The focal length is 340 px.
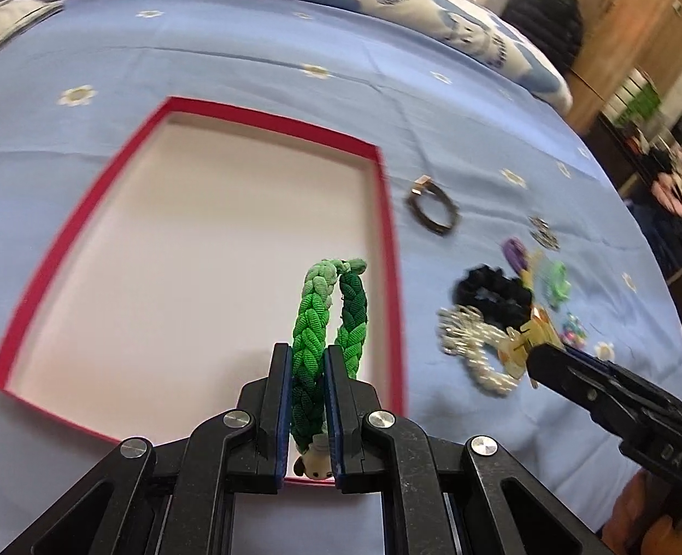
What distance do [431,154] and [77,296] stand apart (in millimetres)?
395

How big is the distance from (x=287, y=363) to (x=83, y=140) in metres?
0.285

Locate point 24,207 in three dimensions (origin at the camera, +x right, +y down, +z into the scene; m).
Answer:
(-0.239, -0.053, 0.168)

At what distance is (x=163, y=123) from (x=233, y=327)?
214 mm

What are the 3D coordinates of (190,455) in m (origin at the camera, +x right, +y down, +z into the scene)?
(-0.033, 0.040, 0.063)

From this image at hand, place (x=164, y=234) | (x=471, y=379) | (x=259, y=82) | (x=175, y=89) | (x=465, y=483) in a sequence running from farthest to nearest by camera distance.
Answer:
(x=259, y=82)
(x=175, y=89)
(x=471, y=379)
(x=164, y=234)
(x=465, y=483)

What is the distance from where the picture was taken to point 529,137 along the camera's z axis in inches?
25.19

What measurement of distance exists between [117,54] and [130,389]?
0.436 m

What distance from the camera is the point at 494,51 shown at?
0.793 metres

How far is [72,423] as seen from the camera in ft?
0.340

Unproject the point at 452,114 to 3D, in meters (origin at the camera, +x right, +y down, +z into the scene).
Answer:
(0.194, -0.271, 0.503)

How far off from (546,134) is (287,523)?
0.968m

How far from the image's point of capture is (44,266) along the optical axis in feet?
0.440

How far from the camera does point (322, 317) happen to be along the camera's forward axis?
0.419ft

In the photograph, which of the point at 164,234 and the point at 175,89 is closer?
the point at 164,234

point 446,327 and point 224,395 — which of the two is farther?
point 446,327

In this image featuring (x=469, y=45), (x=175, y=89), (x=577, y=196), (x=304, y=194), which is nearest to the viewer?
(x=304, y=194)

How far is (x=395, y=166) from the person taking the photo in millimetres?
350

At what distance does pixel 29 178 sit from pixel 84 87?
15.9 centimetres

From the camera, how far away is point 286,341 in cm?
19.9

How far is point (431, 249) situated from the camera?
11.73 inches

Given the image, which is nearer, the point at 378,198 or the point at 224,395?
the point at 224,395

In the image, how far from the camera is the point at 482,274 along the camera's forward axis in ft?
0.892
